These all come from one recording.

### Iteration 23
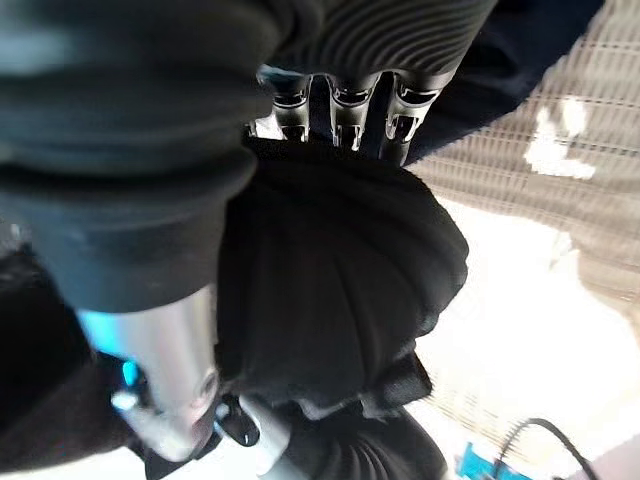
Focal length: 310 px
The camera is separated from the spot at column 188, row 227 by 6.0 cm.
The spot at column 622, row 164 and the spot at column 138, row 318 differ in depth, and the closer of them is the spot at column 138, row 318.
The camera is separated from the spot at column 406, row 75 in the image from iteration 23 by 9.7 cm.

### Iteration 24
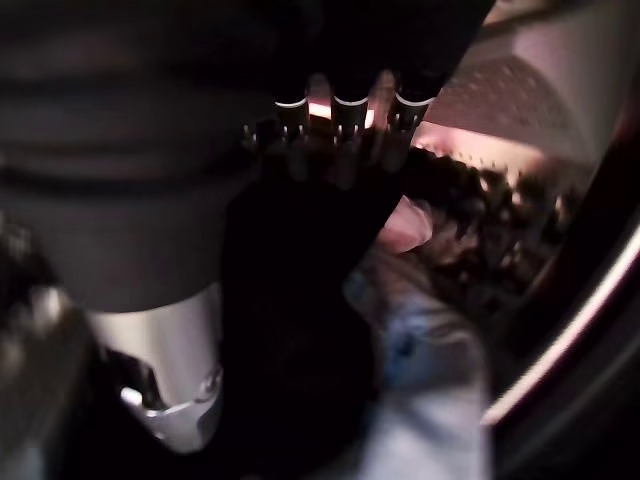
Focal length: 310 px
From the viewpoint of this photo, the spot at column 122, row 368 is 7.6 cm away.

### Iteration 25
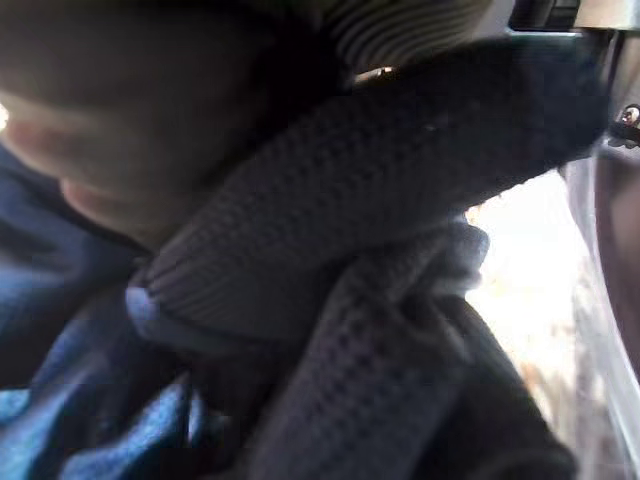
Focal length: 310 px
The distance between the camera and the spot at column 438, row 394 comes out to 4.5 cm.
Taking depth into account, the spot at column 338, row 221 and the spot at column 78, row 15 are 4.2 cm apart.
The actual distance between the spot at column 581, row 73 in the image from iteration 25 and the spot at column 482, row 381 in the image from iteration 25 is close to 4.9 cm.
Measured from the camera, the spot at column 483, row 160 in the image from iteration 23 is 22.9 cm away.
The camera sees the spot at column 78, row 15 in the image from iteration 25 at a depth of 3.6 cm.
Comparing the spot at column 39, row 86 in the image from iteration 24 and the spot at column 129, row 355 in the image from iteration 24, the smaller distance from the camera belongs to the spot at column 39, row 86 in the image from iteration 24.
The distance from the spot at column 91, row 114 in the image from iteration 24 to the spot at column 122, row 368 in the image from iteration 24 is 5.9 cm.
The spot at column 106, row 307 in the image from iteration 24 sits 6.6 cm from the camera.
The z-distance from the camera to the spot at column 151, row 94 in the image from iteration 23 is 4.4 cm.
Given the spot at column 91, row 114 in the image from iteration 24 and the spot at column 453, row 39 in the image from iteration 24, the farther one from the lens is the spot at column 453, row 39 in the image from iteration 24.
